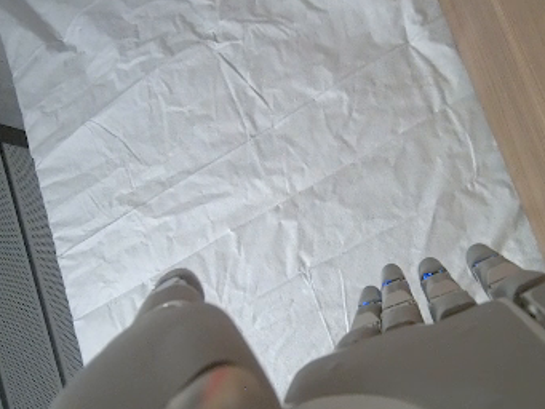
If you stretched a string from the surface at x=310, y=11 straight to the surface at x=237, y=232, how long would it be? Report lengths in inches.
14.3 in
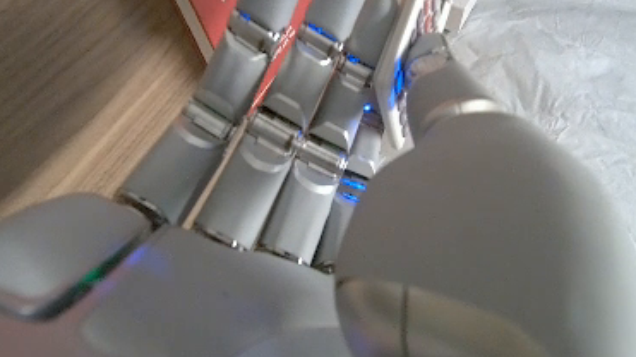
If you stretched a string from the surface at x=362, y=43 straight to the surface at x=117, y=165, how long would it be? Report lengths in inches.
8.2 in
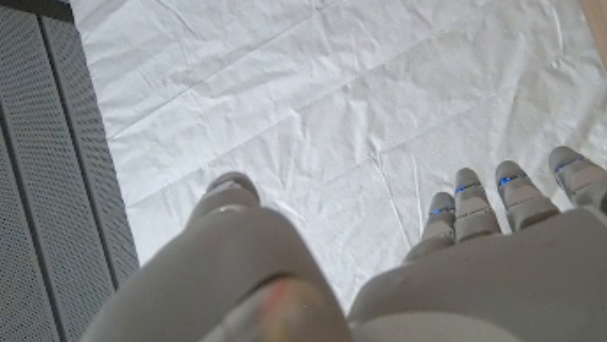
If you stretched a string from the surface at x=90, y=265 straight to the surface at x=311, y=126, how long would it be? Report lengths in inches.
47.1 in
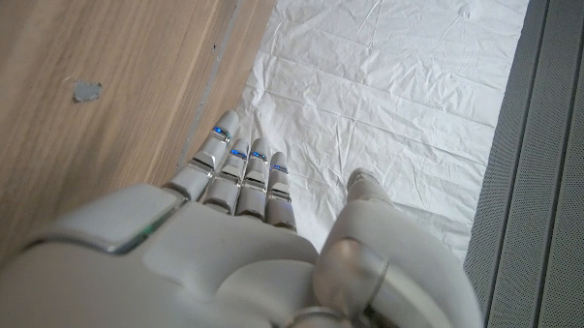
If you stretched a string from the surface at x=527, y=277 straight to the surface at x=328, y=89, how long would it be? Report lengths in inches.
53.2 in
